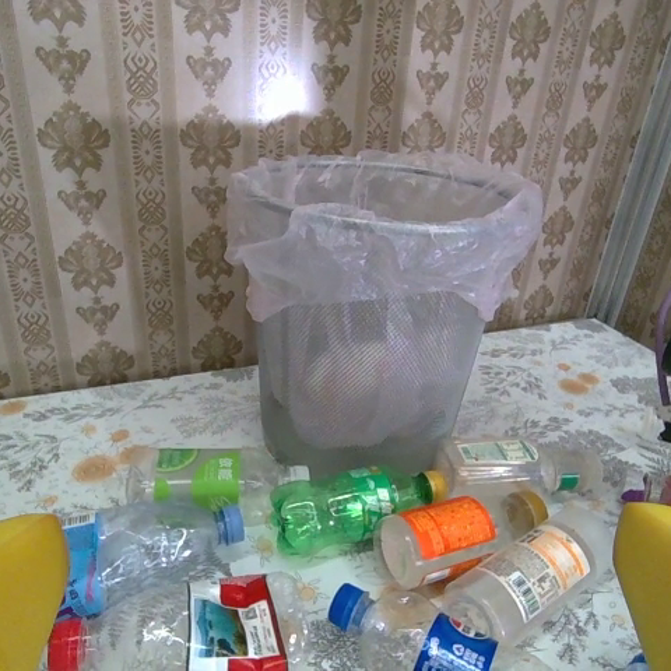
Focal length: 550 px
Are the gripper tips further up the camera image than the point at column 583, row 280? no
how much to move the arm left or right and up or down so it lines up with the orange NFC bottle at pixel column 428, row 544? right 3.0 inches / down 10.0 inches
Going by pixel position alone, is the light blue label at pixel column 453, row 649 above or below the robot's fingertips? below
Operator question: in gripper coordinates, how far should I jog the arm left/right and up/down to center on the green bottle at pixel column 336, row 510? right 0.2 inches / down 10.2 inches
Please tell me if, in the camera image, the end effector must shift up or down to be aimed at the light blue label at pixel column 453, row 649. down
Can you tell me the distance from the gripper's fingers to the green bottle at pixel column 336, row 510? 14.9 inches
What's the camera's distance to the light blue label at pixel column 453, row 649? 13.5 inches
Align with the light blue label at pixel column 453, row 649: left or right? right
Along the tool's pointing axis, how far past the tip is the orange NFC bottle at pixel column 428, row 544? 9.3 inches
